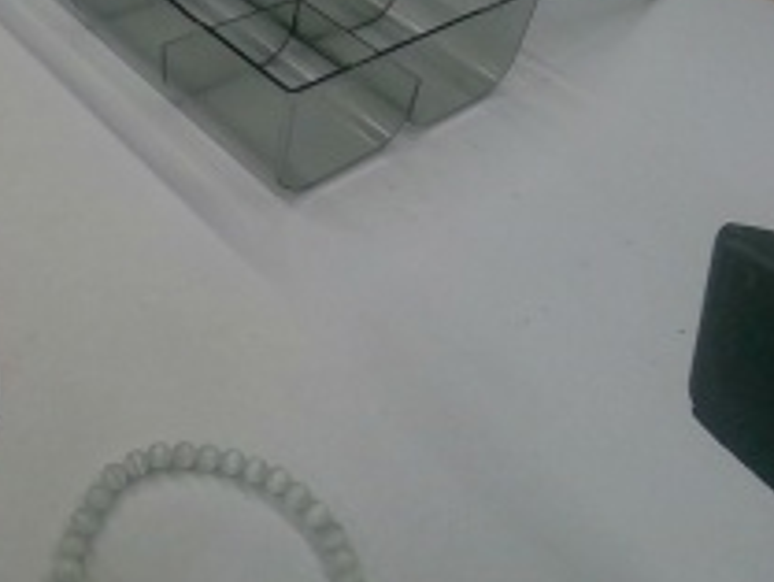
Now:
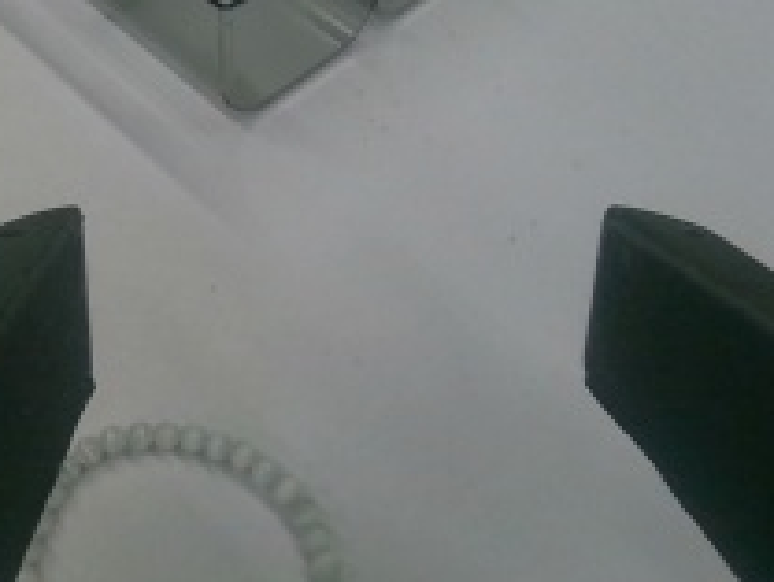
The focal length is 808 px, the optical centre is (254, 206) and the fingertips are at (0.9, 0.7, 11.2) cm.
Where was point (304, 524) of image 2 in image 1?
[331, 547]
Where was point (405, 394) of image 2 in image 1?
[428, 443]
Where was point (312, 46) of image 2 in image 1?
[353, 142]
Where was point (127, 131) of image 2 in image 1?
[184, 198]
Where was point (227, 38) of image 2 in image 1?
[289, 120]
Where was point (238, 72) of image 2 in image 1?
[292, 153]
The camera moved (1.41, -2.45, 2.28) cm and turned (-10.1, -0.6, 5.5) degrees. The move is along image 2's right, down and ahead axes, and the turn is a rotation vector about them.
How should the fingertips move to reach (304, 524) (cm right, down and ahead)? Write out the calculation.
Match in image 1: (331, 547)
Lens distortion: small
With the camera's turn undone = (331, 547) rotated by (10.1, 0.6, -5.5) degrees = (359, 381)
Parallax in y = 381 - 524 = -143 px
Pixels from centre = 381 - 206 = 175 px
Depth = (focal length * move down - pixels from centre * move ahead) / parallax = (808 * (-2.45) - 175 * 2.28) / (-143) = (-1979.6 - 399) / (-143) = -2378.6 / (-143) = 16.6 cm
Right of the camera = (x - centre x) * depth / focal length = (304 - 254) * 16.6 / 808 = 1.0 cm
Down from the camera = (y - centre y) * depth / focal length = (524 - 206) * 16.6 / 808 = 6.5 cm
From the fingertips = (right, down, depth) - fingertips = (1.0, 6.5, 16.6) - (0.9, 0.7, 11.2) = (0.1, 5.8, 5.4) cm
Would the fingertips close on that exact spot? no
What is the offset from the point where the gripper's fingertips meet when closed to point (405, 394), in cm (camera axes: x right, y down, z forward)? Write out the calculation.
Match in image 1: (428, 443)
Lens distortion: small
With the camera's turn undone = (428, 443) rotated by (10.1, 0.6, -5.5) degrees = (446, 278)
Parallax in y = 278 - 394 = -116 px
Pixels from centre = 278 - 206 = 72 px
Depth = (focal length * move down - pixels from centre * move ahead) / parallax = (808 * (-2.45) - 72 * 2.28) / (-116) = (-1979.6 - 164.16) / (-116) = -2143.76 / (-116) = 18.5 cm
Right of the camera = (x - centre x) * depth / focal length = (405 - 254) * 18.5 / 808 = 3.5 cm
Down from the camera = (y - centre y) * depth / focal length = (394 - 206) * 18.5 / 808 = 4.3 cm
From the fingertips = (right, down, depth) - fingertips = (3.5, 4.3, 18.5) - (0.9, 0.7, 11.2) = (2.6, 3.6, 7.3) cm
Would the fingertips close on that exact spot? no
